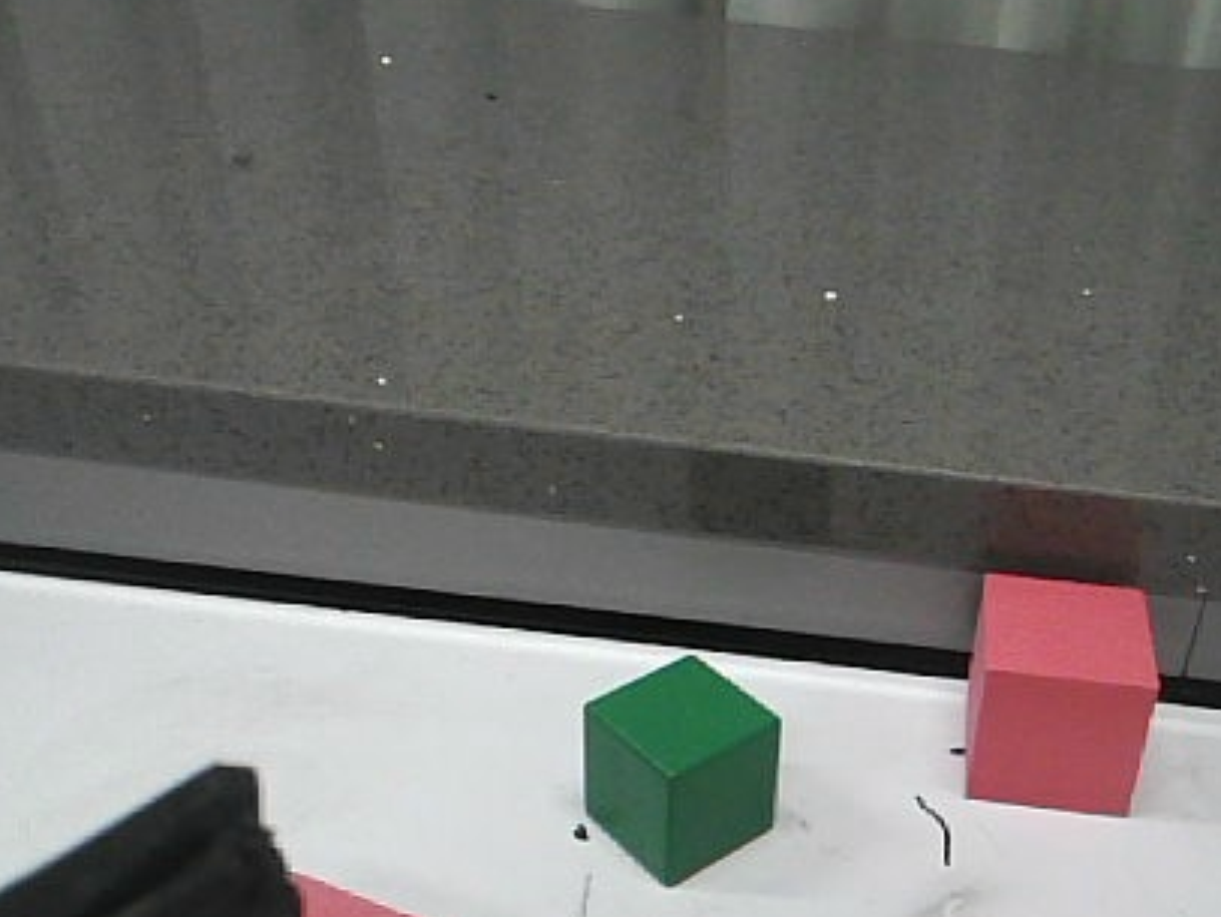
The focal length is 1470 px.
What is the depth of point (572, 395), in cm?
57.8
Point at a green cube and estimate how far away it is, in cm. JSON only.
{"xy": [681, 747], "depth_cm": 47.8}
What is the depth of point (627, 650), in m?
0.60
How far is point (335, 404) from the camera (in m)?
0.56
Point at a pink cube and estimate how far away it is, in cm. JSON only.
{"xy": [1063, 686], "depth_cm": 50.5}
